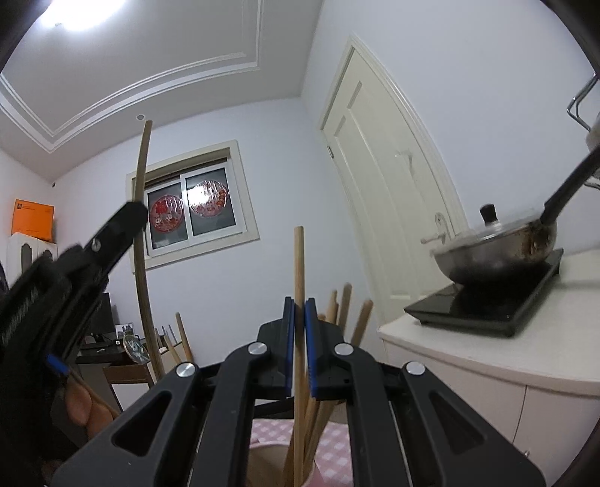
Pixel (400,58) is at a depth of 0.66 m.
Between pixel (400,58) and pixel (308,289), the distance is 1.44 m.
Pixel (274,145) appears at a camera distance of 1.73 m.
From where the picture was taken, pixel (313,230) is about 1.63 m away.
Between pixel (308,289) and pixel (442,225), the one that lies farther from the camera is pixel (308,289).
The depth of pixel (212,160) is 1.74 m.
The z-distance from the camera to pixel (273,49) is 1.26 m.
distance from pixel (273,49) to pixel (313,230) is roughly 1.43 m
